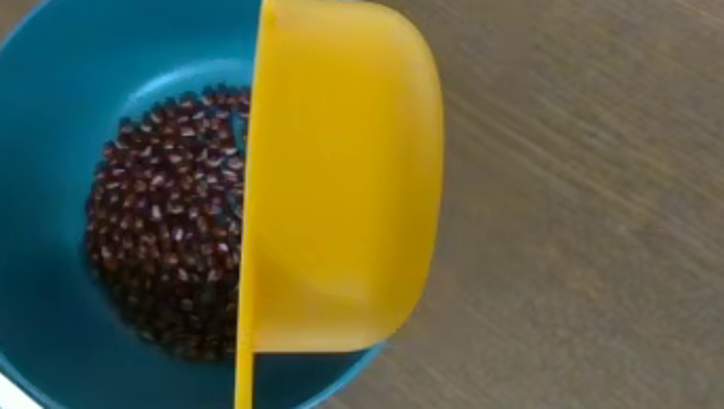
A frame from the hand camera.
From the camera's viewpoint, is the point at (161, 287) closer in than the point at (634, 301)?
yes

